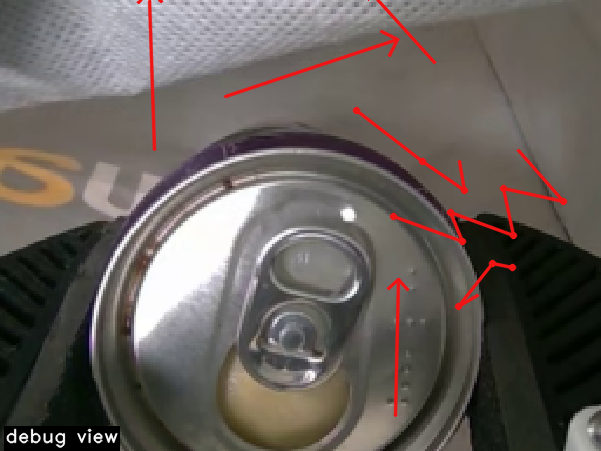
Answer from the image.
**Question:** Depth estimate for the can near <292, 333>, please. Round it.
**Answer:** 9 centimeters.

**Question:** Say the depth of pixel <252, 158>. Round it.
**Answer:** 9 centimeters.

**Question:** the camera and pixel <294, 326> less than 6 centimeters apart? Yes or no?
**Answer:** No.

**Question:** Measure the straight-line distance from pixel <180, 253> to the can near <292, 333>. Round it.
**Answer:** 2 centimeters.

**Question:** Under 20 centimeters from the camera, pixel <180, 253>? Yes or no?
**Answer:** Yes.

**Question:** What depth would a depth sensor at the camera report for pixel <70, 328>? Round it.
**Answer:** 9 centimeters.

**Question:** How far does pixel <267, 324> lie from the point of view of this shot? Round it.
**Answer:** 9 centimeters.

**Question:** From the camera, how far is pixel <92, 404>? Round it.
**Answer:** 10 centimeters.

